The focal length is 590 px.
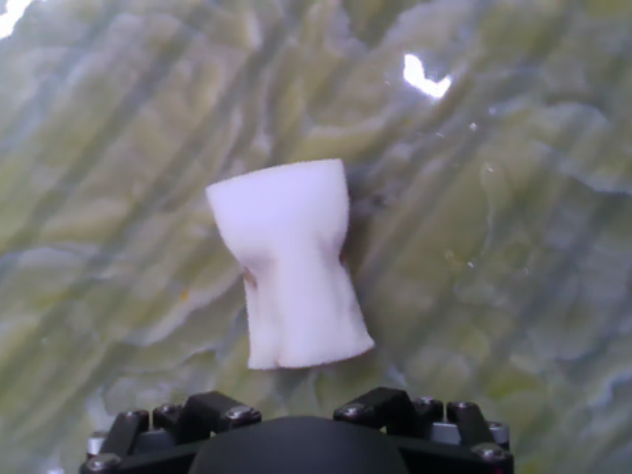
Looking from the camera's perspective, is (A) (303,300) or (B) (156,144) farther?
(B) (156,144)

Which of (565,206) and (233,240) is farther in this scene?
(565,206)

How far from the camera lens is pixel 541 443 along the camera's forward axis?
1.058 feet

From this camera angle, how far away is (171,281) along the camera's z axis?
319 millimetres

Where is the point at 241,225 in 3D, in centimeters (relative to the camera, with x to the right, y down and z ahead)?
(-3.6, -0.5, 29.0)

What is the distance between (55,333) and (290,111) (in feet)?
0.566

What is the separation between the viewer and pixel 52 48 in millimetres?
319

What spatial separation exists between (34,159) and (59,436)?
0.147 meters

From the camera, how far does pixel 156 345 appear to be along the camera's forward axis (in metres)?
0.318

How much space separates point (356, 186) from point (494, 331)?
0.355ft

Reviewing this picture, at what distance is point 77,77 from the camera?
12.55 inches

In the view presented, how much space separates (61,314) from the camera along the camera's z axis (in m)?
0.316

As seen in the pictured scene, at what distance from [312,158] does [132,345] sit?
5.48 inches

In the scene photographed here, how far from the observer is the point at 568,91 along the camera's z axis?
32.9 cm

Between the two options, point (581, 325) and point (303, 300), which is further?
point (581, 325)

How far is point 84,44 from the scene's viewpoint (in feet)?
1.048

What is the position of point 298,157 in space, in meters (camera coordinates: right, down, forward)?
(-0.010, -0.043, 0.323)

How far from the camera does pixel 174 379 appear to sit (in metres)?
0.318

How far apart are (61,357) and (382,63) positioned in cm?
23.4

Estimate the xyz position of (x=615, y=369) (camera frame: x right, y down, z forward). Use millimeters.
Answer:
(161, 71, 325)

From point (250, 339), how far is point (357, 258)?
0.072 metres
